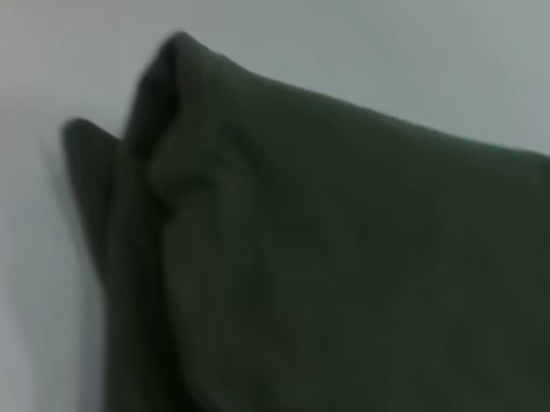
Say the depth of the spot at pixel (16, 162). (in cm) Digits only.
29.9
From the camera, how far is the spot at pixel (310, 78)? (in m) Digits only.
0.413
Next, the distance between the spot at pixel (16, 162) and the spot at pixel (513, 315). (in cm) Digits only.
16.2
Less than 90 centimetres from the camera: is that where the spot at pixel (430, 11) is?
yes
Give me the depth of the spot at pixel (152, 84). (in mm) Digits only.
348
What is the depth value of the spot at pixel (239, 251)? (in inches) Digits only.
11.8
